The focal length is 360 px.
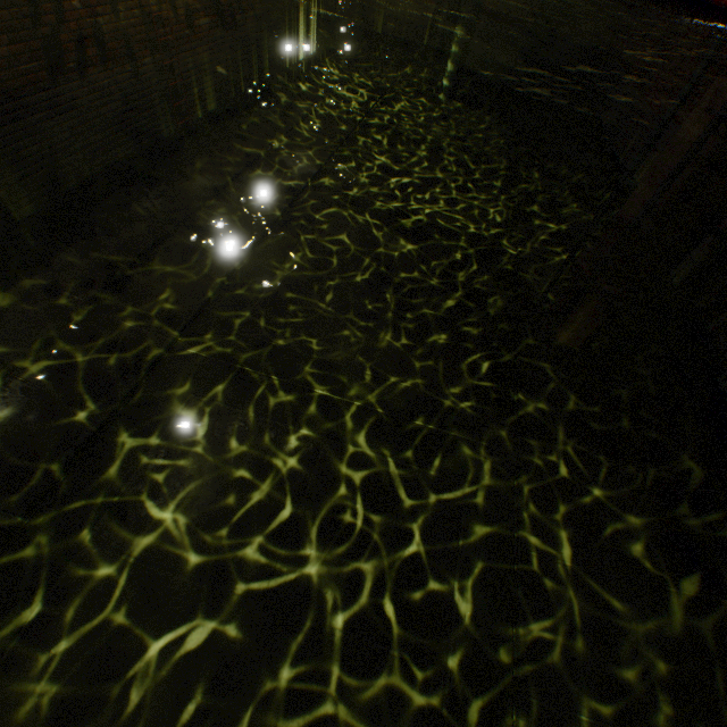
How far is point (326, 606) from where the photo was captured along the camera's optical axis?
146 inches

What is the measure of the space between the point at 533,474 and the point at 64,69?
27.1 feet

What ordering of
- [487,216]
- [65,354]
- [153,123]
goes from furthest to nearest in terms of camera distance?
1. [487,216]
2. [153,123]
3. [65,354]

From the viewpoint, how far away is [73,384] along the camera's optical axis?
4453 mm

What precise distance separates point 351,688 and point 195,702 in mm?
1361

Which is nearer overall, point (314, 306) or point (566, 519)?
point (566, 519)

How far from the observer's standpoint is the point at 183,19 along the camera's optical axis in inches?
260

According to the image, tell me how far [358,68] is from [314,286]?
43.5 ft

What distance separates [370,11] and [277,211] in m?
14.0

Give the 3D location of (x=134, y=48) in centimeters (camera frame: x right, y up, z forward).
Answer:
(-368, 507, 585)

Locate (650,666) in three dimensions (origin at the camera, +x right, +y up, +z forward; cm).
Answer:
(268, -282, 339)

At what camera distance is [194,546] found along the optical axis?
3875mm

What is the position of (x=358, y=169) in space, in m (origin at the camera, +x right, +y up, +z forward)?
(-0.14, 5.14, 9.66)

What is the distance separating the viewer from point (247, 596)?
12.0 ft

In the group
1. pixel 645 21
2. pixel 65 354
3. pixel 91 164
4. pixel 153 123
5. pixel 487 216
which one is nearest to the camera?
pixel 65 354

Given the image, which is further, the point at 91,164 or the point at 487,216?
the point at 487,216

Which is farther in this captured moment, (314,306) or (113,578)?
(314,306)

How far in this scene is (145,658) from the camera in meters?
3.29

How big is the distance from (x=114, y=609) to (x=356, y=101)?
1426 centimetres

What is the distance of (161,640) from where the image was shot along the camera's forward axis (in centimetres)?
338

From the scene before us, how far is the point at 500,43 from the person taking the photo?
14680 millimetres

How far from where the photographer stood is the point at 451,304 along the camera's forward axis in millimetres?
6895

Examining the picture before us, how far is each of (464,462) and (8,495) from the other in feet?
16.4
